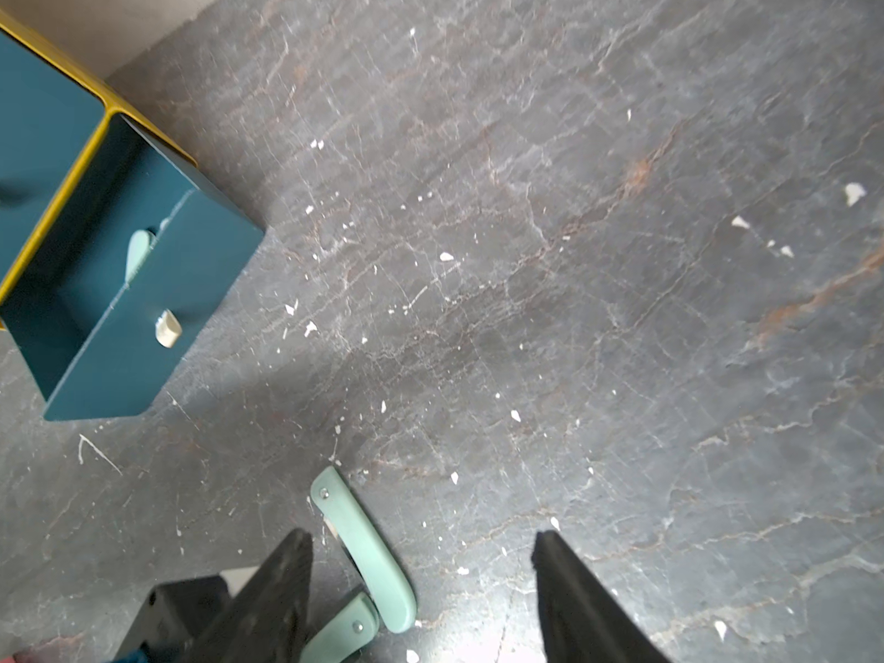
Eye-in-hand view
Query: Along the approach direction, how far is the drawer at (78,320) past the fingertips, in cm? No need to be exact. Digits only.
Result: 25
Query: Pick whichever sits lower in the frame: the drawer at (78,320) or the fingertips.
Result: the fingertips
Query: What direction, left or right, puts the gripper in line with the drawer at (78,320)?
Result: left
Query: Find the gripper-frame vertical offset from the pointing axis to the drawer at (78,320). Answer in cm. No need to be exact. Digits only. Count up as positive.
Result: -6
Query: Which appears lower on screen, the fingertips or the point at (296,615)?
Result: the point at (296,615)
